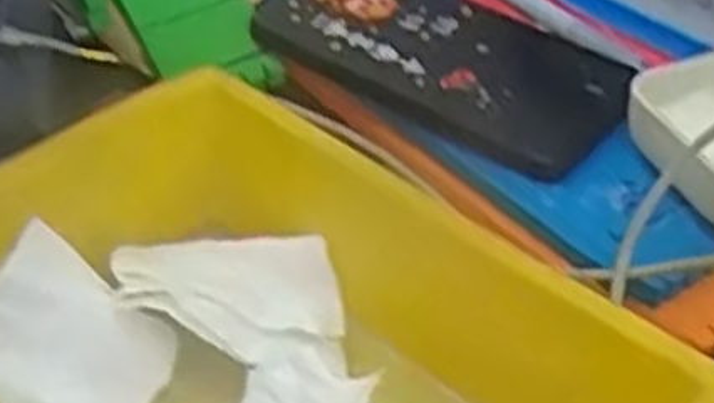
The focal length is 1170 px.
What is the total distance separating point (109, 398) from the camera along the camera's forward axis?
40.3 centimetres

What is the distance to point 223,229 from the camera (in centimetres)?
49.3

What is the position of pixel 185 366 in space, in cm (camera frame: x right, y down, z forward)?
(-6.4, 6.2, 43.3)

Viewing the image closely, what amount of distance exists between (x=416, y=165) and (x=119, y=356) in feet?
0.586

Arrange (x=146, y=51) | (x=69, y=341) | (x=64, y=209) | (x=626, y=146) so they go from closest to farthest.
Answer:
(x=69, y=341) < (x=64, y=209) < (x=626, y=146) < (x=146, y=51)

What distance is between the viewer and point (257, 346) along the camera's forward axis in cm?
41.8

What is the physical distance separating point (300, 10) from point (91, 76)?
12.1 cm

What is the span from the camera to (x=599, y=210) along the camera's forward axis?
1.593 feet

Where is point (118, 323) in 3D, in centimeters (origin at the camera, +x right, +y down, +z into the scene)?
(-8.7, 4.4, 42.1)

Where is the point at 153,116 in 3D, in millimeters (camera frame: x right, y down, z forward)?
(-79, -33, 453)

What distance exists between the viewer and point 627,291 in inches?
17.83

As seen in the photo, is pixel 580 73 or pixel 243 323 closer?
pixel 243 323

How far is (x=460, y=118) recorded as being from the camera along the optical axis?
0.519 meters

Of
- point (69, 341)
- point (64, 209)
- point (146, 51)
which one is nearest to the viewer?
point (69, 341)

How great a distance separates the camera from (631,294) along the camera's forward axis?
0.456m

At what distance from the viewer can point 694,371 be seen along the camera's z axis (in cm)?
35.1

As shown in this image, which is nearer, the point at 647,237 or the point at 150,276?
the point at 150,276

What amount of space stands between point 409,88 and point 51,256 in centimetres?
19.2

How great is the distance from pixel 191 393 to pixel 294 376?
4.5 centimetres

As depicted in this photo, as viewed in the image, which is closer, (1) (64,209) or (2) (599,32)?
(1) (64,209)

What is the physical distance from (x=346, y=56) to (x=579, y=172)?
0.124 m

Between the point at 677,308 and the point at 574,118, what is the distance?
10.0 cm

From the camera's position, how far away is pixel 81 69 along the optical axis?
0.606 meters
